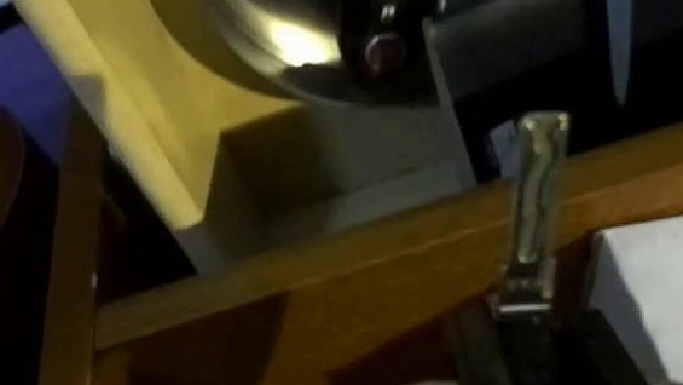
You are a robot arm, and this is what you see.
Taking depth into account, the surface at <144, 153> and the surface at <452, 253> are 3.8 in apart.
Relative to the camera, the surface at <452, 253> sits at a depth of 9.4 in.
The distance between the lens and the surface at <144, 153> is 10.4 in.
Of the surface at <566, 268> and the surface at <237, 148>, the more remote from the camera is the surface at <237, 148>.
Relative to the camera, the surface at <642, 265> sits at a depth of 8.8 in.
